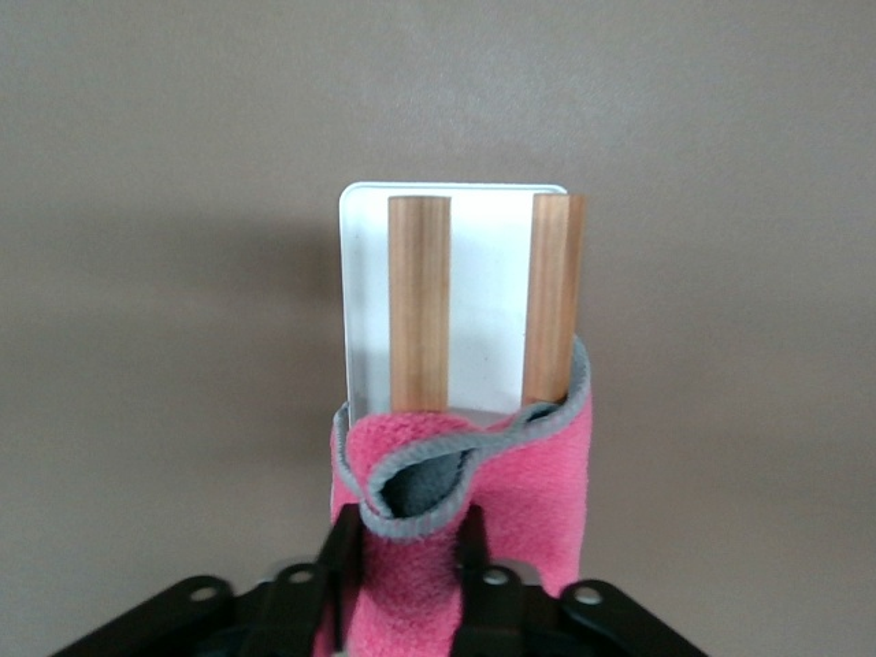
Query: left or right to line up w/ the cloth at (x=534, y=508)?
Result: right
